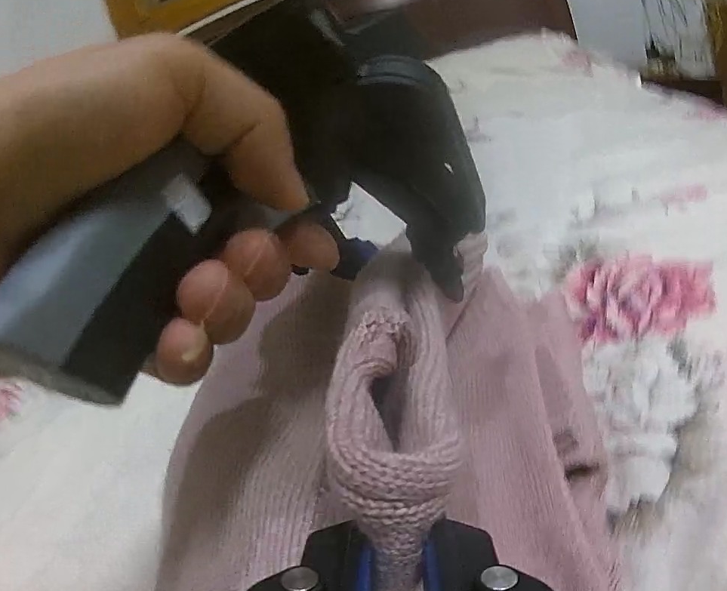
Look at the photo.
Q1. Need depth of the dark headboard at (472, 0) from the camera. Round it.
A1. Roughly 55 inches.

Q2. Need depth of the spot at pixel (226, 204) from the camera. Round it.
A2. Roughly 5 inches.

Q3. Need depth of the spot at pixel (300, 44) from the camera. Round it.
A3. Roughly 5 inches.

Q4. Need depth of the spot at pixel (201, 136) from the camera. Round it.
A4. Roughly 5 inches.

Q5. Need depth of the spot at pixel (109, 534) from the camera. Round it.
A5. Roughly 11 inches.

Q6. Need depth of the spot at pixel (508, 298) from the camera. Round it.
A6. Roughly 13 inches.

